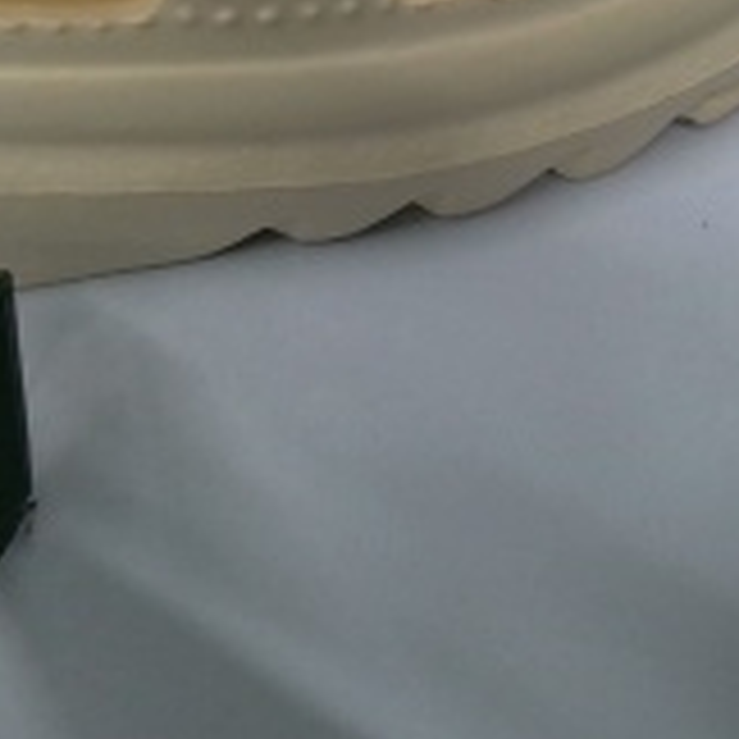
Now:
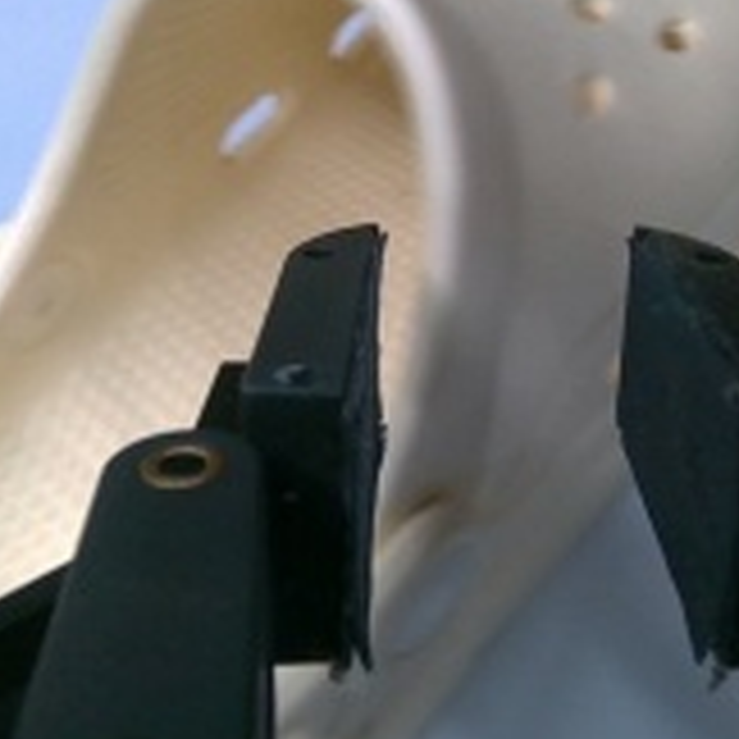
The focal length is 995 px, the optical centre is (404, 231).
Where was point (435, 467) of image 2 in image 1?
out of view
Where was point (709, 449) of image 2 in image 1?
on the gripper
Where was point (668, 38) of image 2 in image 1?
out of view
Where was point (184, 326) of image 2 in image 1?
out of view
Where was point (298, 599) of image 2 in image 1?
on the gripper
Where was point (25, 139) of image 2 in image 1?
out of view
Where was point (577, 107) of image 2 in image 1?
out of view
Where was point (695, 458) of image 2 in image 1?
on the gripper
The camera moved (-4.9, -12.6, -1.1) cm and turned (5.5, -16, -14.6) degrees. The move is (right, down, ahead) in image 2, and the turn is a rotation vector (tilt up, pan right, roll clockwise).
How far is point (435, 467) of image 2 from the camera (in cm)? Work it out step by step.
In image 1: out of view, so can't triangulate
Estimated depth ≈ 11.7 cm
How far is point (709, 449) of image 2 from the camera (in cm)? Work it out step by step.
In image 1: it moves with the camera, so can't triangulate
Estimated depth ≈ 7.8 cm
